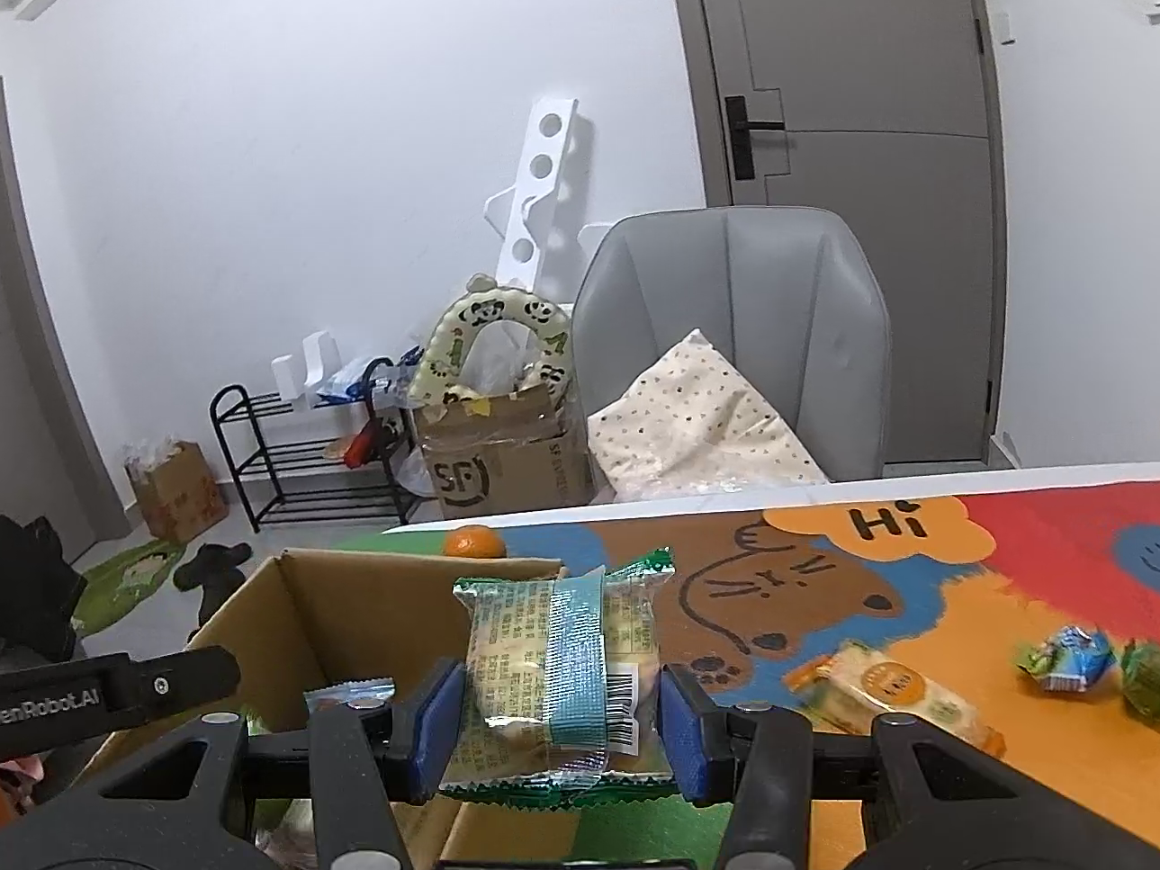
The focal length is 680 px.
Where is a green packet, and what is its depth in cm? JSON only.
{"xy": [562, 661], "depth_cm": 13.3}
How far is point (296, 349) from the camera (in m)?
2.019
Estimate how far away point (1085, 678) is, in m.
0.251
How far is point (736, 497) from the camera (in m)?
0.497
